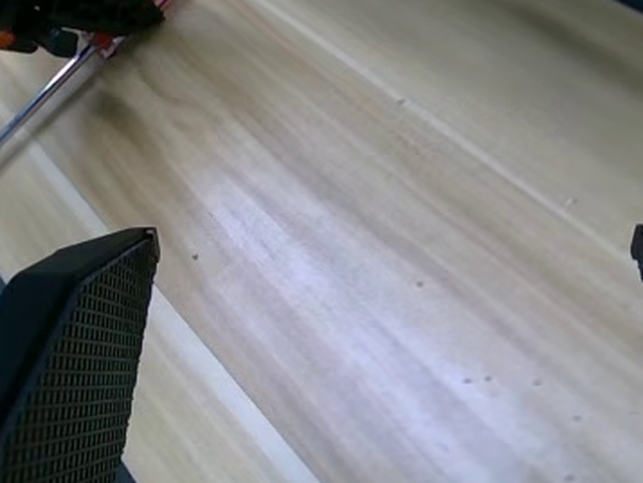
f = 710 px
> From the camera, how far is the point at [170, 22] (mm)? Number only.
388
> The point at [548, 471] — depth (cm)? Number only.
25.3
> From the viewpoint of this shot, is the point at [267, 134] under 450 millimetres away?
Yes.
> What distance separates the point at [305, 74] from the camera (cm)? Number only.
34.7
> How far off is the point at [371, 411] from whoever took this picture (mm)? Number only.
275
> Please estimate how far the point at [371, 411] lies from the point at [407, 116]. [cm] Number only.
13.1
